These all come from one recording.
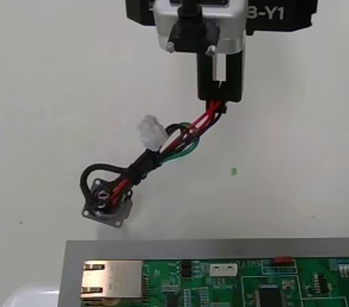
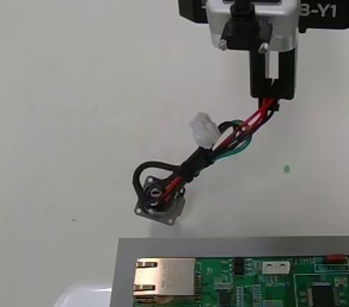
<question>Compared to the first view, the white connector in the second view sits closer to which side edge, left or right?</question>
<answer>right</answer>
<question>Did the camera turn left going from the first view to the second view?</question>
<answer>yes</answer>
